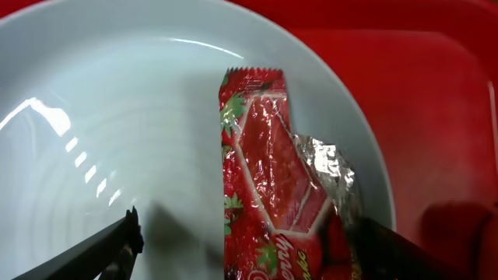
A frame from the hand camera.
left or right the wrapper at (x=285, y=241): Right
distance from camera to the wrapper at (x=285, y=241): 94 mm
